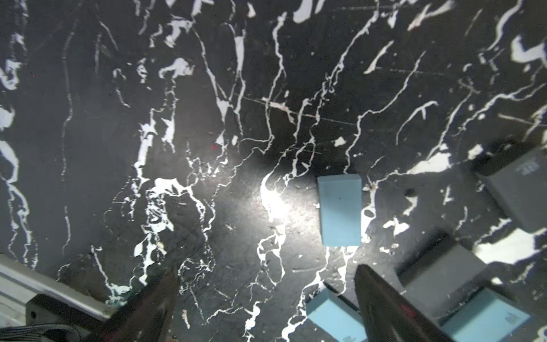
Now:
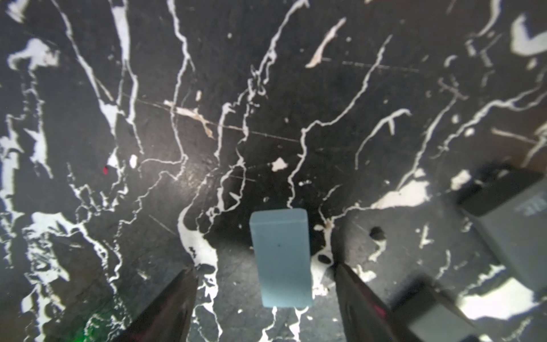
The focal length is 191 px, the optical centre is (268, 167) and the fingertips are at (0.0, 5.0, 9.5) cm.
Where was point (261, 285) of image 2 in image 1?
[323, 231]
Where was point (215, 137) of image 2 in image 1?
[295, 122]
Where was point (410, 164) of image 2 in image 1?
[436, 140]
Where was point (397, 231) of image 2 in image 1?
[425, 191]
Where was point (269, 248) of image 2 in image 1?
[332, 200]
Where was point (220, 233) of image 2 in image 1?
[291, 194]
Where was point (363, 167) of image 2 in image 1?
[401, 143]
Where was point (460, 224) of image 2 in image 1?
[475, 185]
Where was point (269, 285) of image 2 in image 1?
[330, 229]
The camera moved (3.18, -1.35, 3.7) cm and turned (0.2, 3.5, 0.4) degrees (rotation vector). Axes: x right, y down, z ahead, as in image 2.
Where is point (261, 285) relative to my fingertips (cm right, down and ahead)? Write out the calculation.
Match in image 1: (323, 231)
Lens distortion: small
With the camera's turn undone = (323, 231) rotated by (-0.2, -3.5, -0.4) degrees = (311, 230)
Disparity in y = 230 - 285 = -55 px
Pixels from centre = 230 - 167 = 63 px
Depth = (focal length · move down - pixels from centre · move ahead) / disparity = (191 · (-1.35) - 63 · 3.7) / (-55) = (-257.85 - 233.1) / (-55) = -490.95 / (-55) = 8.9 cm
Right of the camera ≈ -0.3 cm
Down from the camera ≈ 5.2 cm
From the fingertips = (right, down, depth) - fingertips = (-0.3, 5.2, 8.9) - (0.0, 5.0, 9.5) = (-0.3, 0.2, -0.6) cm
Between the fingers? yes
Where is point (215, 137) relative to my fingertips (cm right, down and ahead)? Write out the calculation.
Match in image 1: (295, 122)
Lens distortion: small
With the camera's turn undone = (295, 122) rotated by (-0.2, -3.5, -0.4) degrees = (283, 123)
Disparity in x = 283 - 215 = 68 px
Pixels from centre = 283 - 268 = 15 px
Depth = (focal length · move right - pixels from centre · move ahead) / disparity = (191 · 3.18 - 15 · 3.7) / 68 = (607.38 - 55.5) / 68 = 551.88 / 68 = 8.1 cm
Right of the camera = (x - centre x) · depth / focal length = (215 - 268) · 8.1 / 191 = -2.2 cm
Down from the camera = (y - centre y) · depth / focal length = (137 - 167) · 8.1 / 191 = -1.3 cm
From the fingertips = (right, down, depth) - fingertips = (-2.2, -1.3, 8.1) - (0.0, 5.0, 9.5) = (-2.2, -6.3, -1.4) cm
Between the fingers? no
